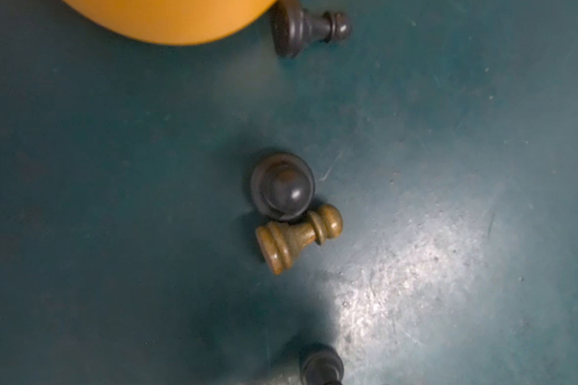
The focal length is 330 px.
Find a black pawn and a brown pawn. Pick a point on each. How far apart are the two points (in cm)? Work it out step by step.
Black pawn: pixel (322, 365), depth ≈ 11.2 cm
Brown pawn: pixel (282, 239), depth ≈ 10.0 cm
Difference in the image plane ≈ 4.2 cm
Depth difference = 11.2 - 10.0 = 1.2 cm
Total distance = √(difference in the image plane² + depth difference²) = √(4.2² + 1.2²) = 4.4 cm
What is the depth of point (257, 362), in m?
0.115
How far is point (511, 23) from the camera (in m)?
0.119
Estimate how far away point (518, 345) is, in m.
0.133
